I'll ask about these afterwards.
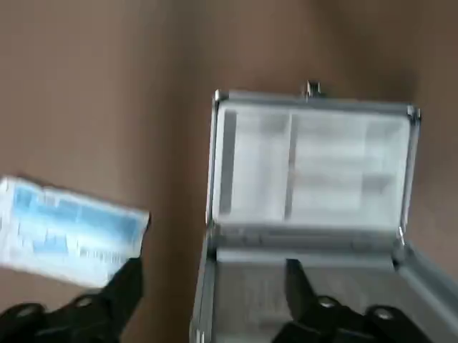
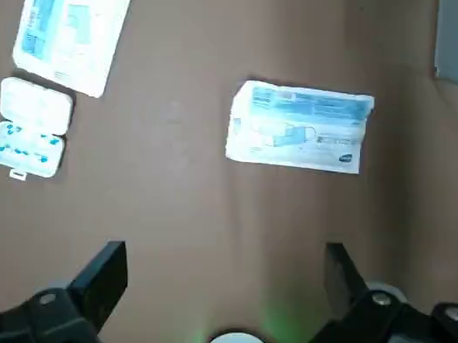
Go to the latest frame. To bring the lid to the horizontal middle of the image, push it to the right.
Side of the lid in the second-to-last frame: right.
